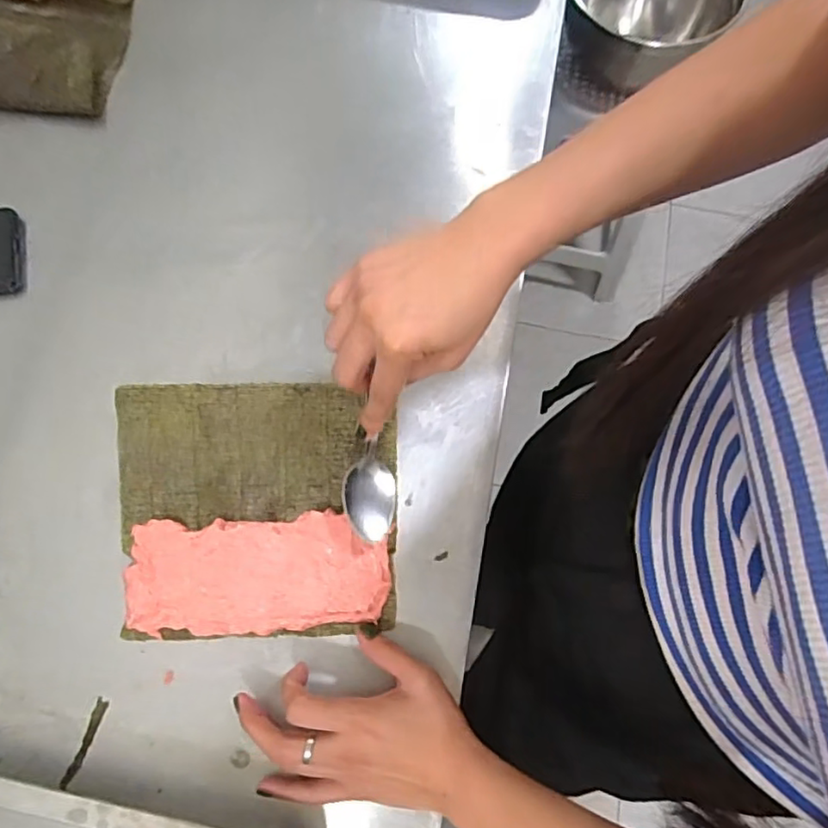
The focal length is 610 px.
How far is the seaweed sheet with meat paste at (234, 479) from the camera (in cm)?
43.6
